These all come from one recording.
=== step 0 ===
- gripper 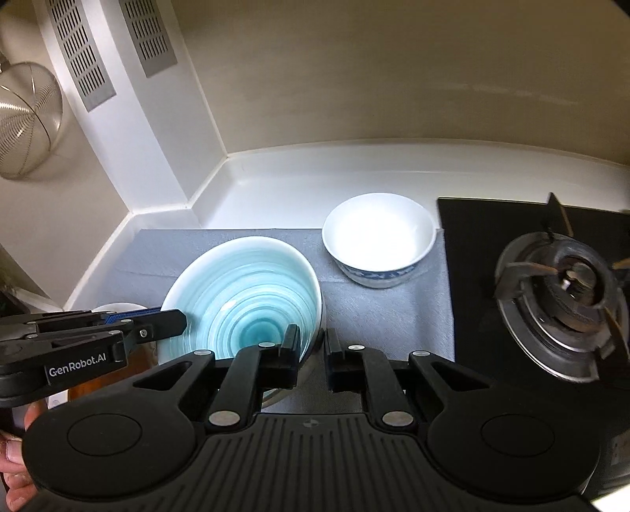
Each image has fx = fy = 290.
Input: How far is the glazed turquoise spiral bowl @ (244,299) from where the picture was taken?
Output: The glazed turquoise spiral bowl @ (244,299) lies at roughly 193 millimeters from the camera.
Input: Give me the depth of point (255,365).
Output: The camera depth at point (255,365) is 82 millimeters.
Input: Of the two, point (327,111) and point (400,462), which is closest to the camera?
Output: Measured from the camera, the closer of point (327,111) and point (400,462) is point (400,462).
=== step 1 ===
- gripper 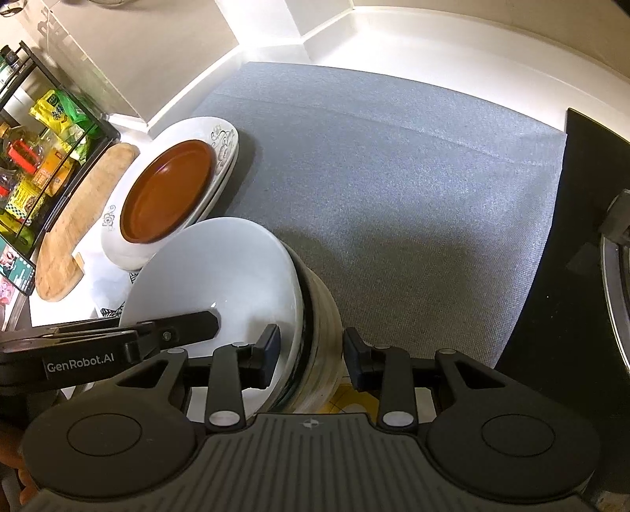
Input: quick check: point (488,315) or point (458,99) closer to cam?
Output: Between point (488,315) and point (458,99), the one that comes first in depth is point (488,315).
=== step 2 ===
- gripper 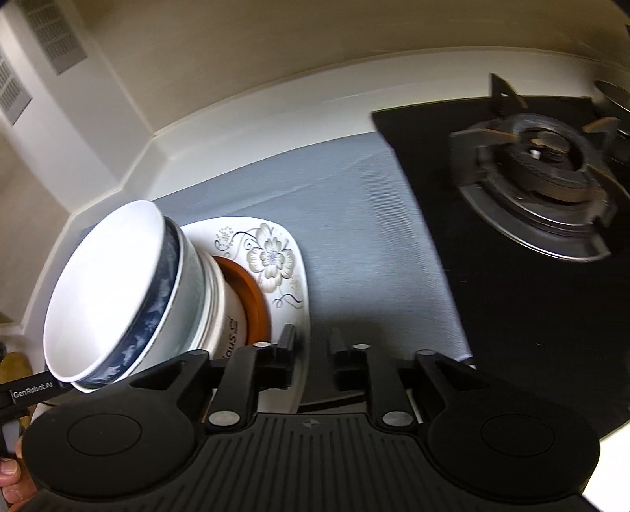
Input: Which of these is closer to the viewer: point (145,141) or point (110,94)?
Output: In this photo, of point (145,141) and point (110,94), the one closer to the camera is point (110,94).
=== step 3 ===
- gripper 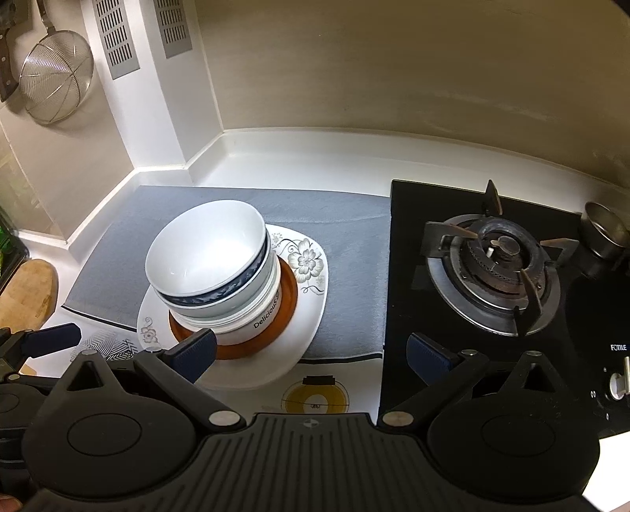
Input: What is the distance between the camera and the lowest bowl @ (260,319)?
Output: Along the camera's viewing axis, the lowest bowl @ (260,319) is 276 millimeters out.
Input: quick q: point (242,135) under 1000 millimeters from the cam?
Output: yes
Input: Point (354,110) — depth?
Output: The z-distance from the camera to point (354,110) is 499 millimeters.
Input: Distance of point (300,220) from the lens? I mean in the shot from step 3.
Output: The camera is separated from point (300,220) by 430 millimeters.
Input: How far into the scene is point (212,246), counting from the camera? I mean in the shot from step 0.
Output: From where the picture was taken, point (212,246) is about 416 millimeters away.
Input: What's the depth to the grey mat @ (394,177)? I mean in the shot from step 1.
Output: The camera depth at the grey mat @ (394,177) is 249 millimeters.
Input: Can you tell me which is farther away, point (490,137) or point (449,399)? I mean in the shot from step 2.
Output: Measured from the camera, the farther of point (490,137) and point (449,399) is point (490,137).
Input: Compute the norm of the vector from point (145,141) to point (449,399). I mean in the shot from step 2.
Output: Taking depth into account, point (145,141) and point (449,399) are 555 millimeters apart.
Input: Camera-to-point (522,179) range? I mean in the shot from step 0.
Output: The camera depth at point (522,179) is 387 millimeters.
